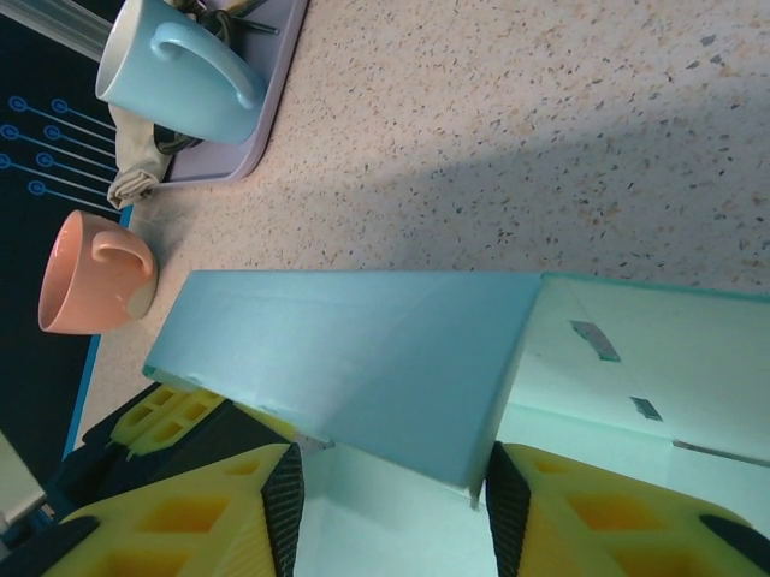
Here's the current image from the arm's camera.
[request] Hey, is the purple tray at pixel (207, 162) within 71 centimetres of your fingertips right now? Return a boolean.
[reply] True
